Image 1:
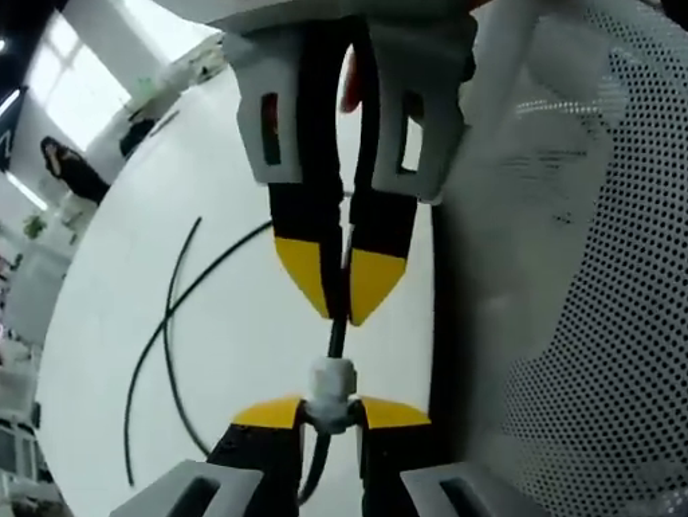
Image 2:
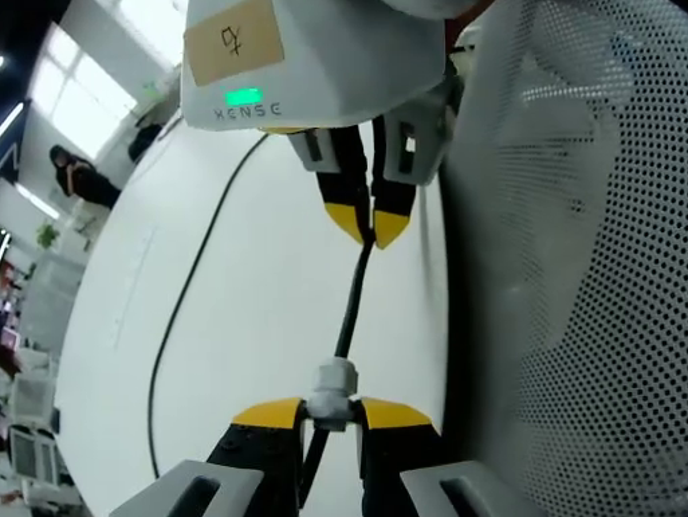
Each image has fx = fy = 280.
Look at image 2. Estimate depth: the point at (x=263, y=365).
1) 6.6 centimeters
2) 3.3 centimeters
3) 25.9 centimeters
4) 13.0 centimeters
3
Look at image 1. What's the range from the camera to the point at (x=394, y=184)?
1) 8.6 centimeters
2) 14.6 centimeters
1
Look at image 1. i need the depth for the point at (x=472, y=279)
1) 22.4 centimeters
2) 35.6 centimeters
1
